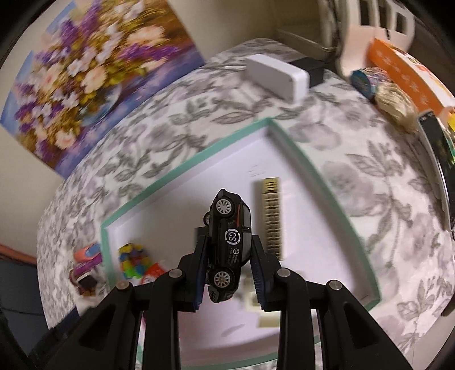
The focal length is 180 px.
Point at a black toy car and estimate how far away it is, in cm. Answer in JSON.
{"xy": [229, 245], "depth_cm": 10.1}
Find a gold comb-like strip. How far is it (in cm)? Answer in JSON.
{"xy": [272, 216], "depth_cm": 15.5}
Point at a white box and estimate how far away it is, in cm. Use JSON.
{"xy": [277, 75], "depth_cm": 19.5}
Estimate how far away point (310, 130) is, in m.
0.19
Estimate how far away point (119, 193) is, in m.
0.26
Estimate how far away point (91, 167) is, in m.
0.35
